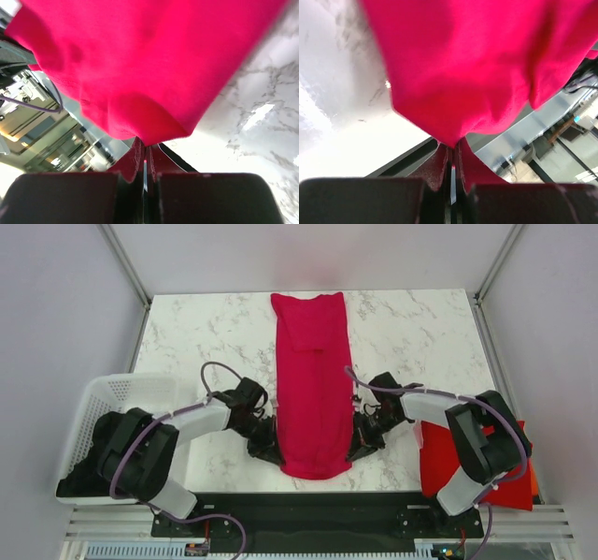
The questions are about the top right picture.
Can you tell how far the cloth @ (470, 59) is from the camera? 14cm
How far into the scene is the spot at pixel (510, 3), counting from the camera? 13cm
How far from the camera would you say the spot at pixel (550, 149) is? 410cm
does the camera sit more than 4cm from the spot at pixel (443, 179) yes
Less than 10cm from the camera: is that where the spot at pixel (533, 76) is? no
